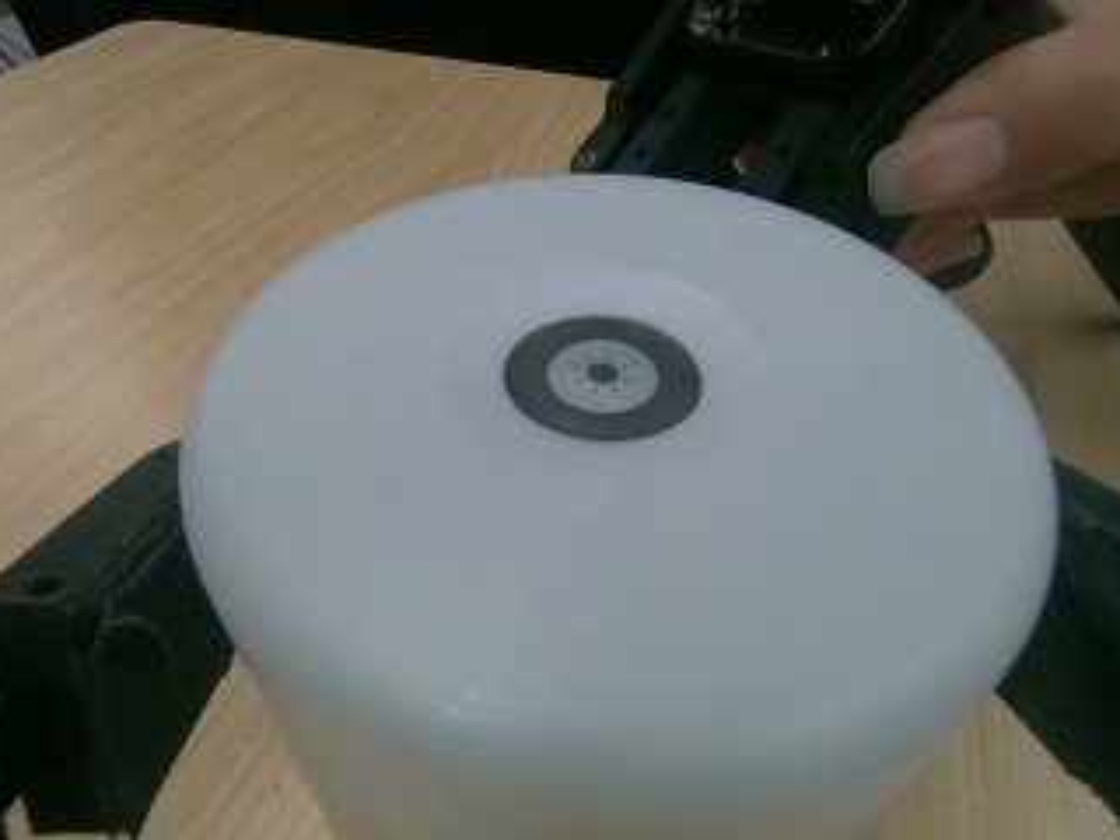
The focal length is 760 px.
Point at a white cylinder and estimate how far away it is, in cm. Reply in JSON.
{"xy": [621, 509], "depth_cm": 6.0}
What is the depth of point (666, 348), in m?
0.07
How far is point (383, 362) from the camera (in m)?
0.07
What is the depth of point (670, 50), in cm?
16.7
